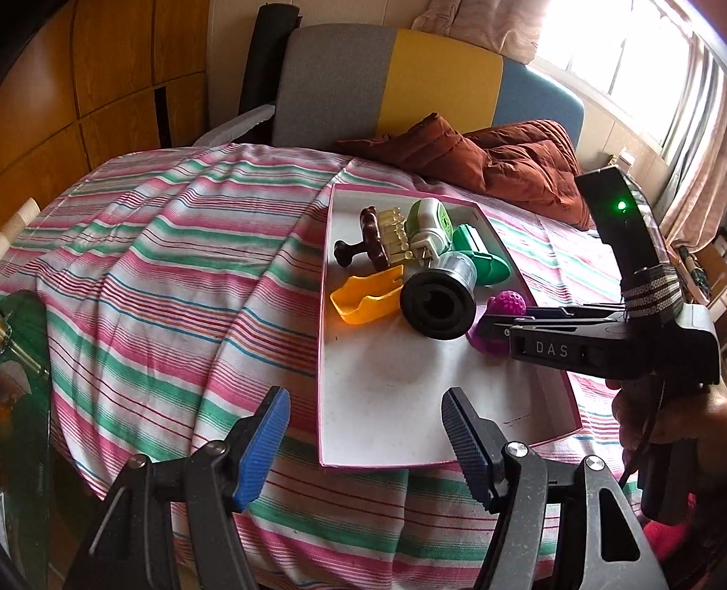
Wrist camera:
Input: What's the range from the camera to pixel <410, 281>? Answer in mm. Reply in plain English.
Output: Its depth is about 210 millimeters.
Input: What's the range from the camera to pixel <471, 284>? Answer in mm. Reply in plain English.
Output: Its depth is about 215 millimeters.
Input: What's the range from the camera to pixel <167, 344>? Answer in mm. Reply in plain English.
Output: Its depth is about 190 millimeters.
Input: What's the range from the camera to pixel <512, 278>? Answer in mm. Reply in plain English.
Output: Its depth is about 263 millimeters.
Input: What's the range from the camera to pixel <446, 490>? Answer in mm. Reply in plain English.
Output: Its depth is about 145 millimeters.
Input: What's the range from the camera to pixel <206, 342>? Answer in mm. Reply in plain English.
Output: Its depth is about 198 millimeters.
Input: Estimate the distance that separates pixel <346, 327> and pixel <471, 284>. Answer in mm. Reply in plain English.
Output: About 104 millimeters apart.
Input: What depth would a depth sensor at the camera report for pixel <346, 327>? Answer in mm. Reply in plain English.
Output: I'd say 220 millimeters.
